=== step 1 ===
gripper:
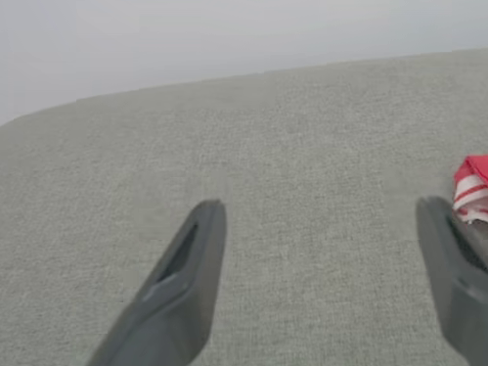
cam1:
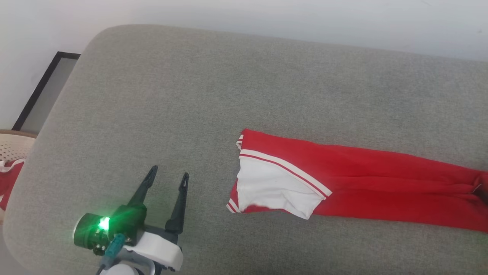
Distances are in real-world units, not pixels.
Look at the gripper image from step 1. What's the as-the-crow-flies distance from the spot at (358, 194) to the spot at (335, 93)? Taking depth into account, the spot at (358, 194) and the spot at (335, 93) are 13.9 cm apart.
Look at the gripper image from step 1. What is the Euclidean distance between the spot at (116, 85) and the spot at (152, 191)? In the real scene, the spot at (116, 85) and the spot at (152, 191) are separated by 38.7 cm, point to point.
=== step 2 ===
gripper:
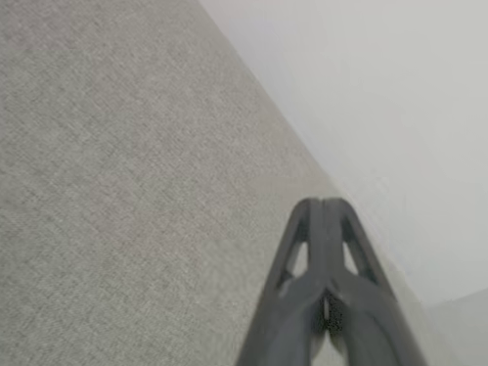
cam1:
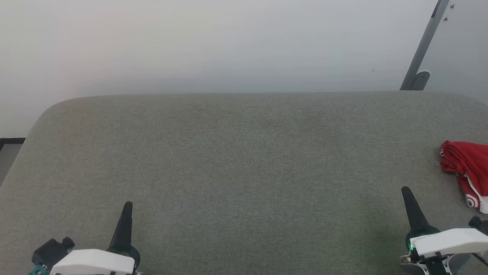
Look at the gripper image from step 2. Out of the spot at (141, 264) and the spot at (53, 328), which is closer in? From the camera's viewpoint, the closer of the spot at (141, 264) and the spot at (53, 328) is the spot at (53, 328).
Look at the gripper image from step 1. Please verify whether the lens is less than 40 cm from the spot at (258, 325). Yes.
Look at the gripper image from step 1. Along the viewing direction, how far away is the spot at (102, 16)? The spot at (102, 16) appears at a camera distance of 62.6 cm.
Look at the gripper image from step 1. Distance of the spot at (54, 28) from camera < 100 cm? Yes.
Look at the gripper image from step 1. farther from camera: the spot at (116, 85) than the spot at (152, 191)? Yes.
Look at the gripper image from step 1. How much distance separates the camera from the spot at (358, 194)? The spot at (358, 194) lies at roughly 27.8 cm from the camera.
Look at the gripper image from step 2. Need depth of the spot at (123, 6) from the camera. The z-distance from the camera to the spot at (123, 6) is 32.3 cm.
